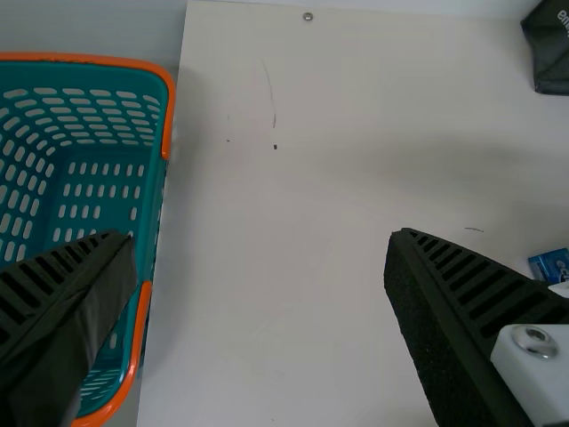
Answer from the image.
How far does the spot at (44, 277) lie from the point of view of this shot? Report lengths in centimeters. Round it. 8 centimeters.
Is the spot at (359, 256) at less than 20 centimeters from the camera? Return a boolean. False
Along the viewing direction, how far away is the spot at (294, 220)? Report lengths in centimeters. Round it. 40 centimeters.
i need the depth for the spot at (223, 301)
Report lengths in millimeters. 369 millimeters.
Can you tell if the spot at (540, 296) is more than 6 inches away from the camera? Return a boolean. False
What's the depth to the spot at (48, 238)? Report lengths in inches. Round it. 20 inches.
